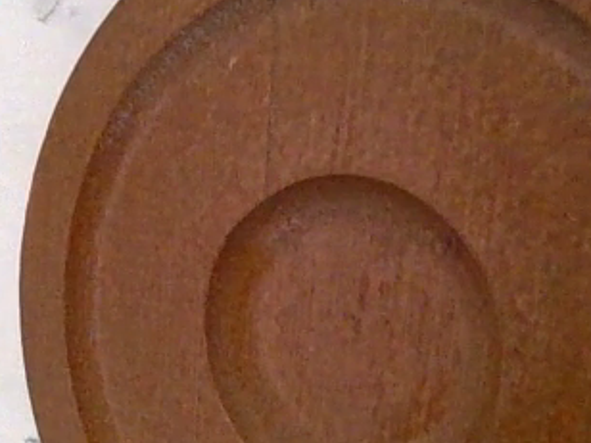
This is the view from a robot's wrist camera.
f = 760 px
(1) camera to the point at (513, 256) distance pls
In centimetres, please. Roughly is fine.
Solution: 8 centimetres
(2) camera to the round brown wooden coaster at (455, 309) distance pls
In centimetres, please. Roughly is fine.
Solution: 8 centimetres
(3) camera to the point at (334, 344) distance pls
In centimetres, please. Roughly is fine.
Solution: 9 centimetres
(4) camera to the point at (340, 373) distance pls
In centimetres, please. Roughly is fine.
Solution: 9 centimetres
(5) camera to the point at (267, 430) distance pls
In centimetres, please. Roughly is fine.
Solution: 10 centimetres
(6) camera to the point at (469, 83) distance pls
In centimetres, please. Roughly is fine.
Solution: 8 centimetres
